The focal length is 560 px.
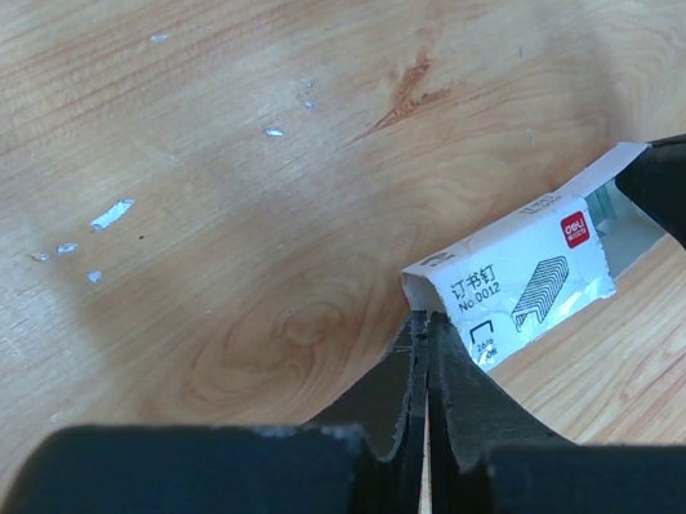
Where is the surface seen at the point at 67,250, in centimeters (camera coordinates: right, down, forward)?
(-5.5, -0.1, 12.2)

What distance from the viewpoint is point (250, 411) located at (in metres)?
0.139

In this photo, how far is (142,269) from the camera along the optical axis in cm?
12.7

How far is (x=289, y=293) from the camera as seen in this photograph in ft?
0.455

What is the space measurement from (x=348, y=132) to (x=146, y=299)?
6.0 cm

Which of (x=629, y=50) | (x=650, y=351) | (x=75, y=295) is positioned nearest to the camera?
(x=75, y=295)

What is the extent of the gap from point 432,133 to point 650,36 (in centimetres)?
8.8

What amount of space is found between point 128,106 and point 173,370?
58mm

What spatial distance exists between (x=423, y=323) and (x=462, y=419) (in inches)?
2.17

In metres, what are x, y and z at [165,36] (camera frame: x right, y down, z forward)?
(-0.036, -0.046, 0.122)

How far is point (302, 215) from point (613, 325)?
0.115 metres

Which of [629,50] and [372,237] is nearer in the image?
[372,237]

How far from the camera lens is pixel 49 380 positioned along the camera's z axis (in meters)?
0.124

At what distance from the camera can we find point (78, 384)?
0.413 feet

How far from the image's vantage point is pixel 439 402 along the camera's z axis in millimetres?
86

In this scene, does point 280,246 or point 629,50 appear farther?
point 629,50

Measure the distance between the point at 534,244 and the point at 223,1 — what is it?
0.092 m

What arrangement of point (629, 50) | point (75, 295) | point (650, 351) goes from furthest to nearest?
point (650, 351) → point (629, 50) → point (75, 295)

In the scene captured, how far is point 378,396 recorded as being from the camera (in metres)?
0.090

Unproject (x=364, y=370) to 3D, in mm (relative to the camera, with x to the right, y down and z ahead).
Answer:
(6, 30, 148)

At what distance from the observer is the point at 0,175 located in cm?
11.6

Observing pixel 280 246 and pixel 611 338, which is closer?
pixel 280 246

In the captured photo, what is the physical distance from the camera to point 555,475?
1.21 inches
